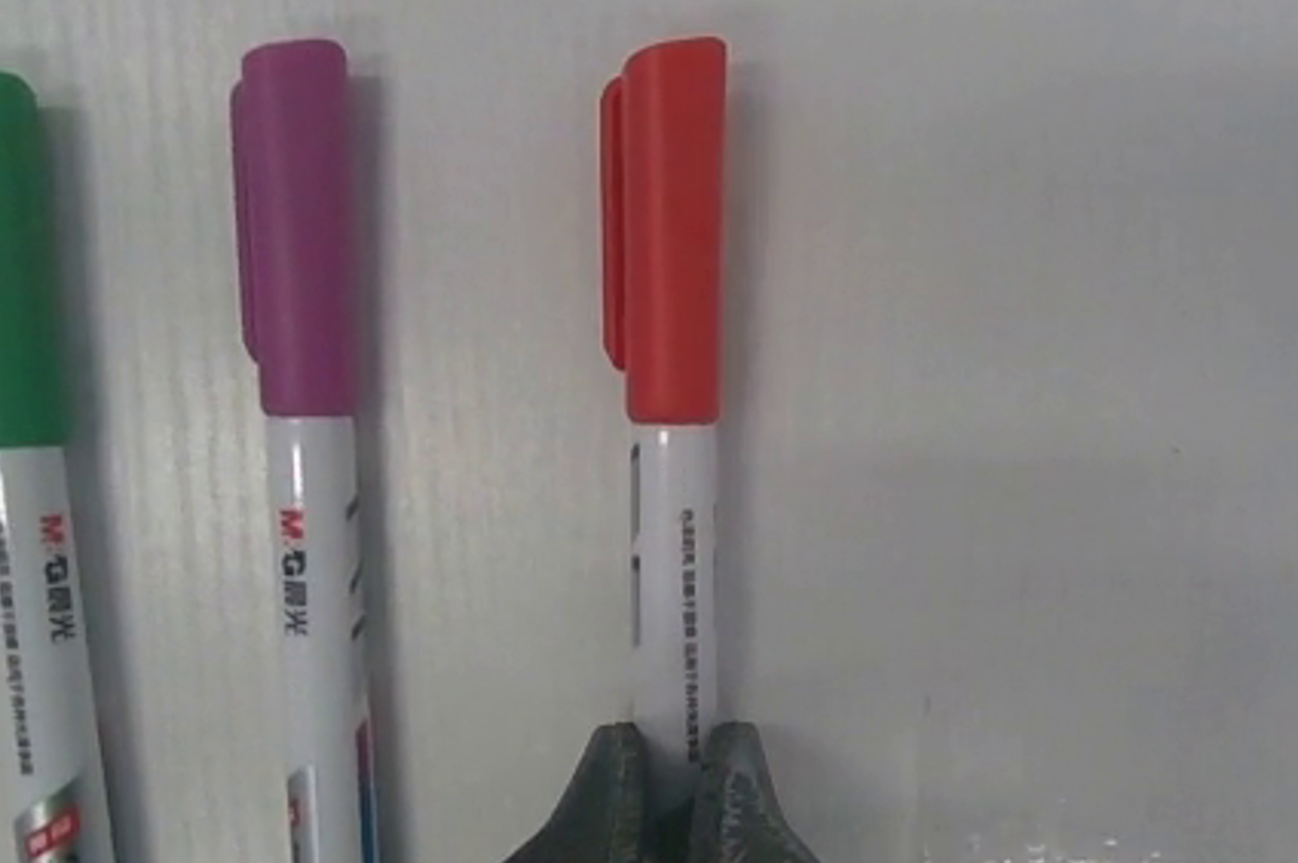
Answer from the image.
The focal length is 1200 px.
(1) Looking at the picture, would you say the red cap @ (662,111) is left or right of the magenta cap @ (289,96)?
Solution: Right.
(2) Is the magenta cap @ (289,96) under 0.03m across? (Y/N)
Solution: Y.
